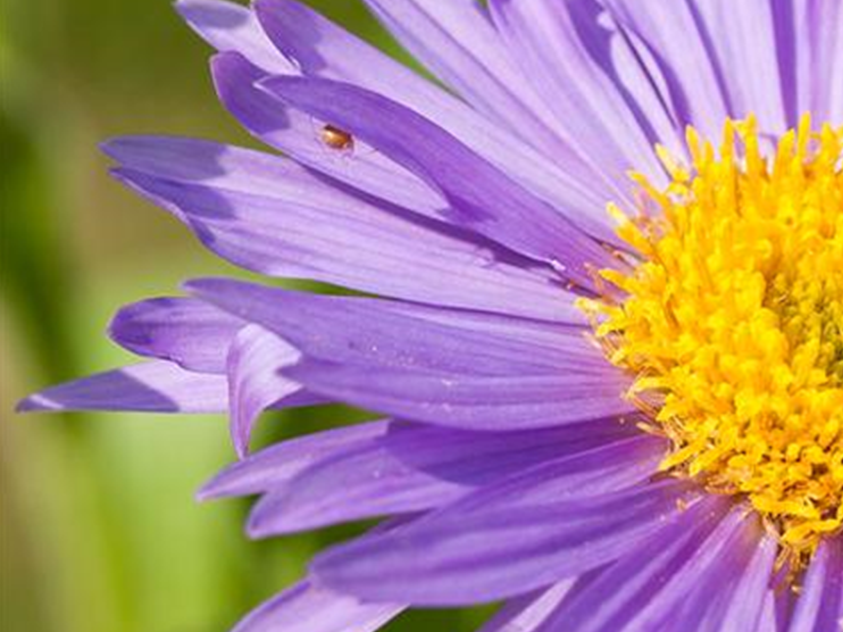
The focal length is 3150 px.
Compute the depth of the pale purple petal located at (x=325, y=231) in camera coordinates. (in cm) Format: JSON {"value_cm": 9.0}
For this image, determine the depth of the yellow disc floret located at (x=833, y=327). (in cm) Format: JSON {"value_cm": 9.9}
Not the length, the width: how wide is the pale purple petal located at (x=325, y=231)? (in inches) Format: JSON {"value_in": 0.1}
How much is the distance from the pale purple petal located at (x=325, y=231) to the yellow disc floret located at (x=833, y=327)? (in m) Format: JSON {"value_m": 0.018}
